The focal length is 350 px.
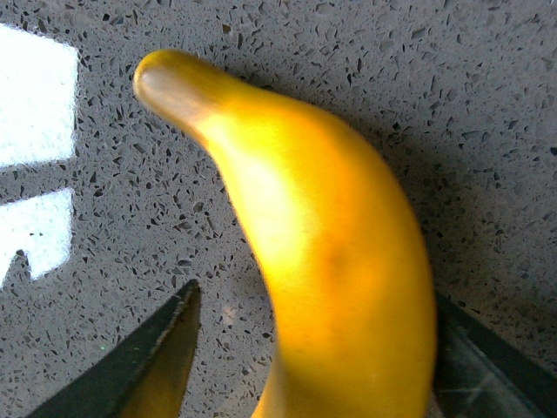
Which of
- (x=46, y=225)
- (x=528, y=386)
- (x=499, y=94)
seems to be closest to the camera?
(x=528, y=386)

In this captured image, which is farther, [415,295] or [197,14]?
[197,14]

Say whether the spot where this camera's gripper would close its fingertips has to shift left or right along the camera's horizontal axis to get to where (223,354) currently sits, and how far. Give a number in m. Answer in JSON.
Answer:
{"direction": "left", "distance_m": 0.027}

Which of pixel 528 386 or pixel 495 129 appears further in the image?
pixel 495 129

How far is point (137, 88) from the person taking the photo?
3.35 inches

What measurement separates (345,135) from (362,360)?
0.05m

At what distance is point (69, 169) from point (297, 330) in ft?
0.28

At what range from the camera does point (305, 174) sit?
70 mm

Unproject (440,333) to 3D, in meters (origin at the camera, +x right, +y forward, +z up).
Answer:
(0.040, 0.084, -0.029)

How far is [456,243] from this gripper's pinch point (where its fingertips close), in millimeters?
47

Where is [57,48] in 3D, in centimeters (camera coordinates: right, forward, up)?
(-6.4, 9.9, 4.8)

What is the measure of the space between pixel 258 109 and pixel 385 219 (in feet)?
0.12

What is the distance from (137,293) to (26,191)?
48 millimetres

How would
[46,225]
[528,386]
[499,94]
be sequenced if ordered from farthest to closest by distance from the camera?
[46,225] > [499,94] > [528,386]

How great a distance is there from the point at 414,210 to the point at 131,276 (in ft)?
0.30

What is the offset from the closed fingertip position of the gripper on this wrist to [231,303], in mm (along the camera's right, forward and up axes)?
(-23, 13, -7)

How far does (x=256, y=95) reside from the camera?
0.08m

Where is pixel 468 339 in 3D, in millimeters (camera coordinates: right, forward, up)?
(41, 75, -27)

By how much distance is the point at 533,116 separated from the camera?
0.302 feet

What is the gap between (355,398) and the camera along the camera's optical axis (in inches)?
2.89

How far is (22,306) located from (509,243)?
0.16 meters

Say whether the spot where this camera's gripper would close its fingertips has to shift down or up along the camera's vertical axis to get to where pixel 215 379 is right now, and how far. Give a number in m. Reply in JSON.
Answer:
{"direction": "down", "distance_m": 0.036}

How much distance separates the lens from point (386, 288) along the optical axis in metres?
0.07

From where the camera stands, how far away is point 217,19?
93mm

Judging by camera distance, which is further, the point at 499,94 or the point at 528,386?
the point at 499,94

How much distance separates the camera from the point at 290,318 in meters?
0.08

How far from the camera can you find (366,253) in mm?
69
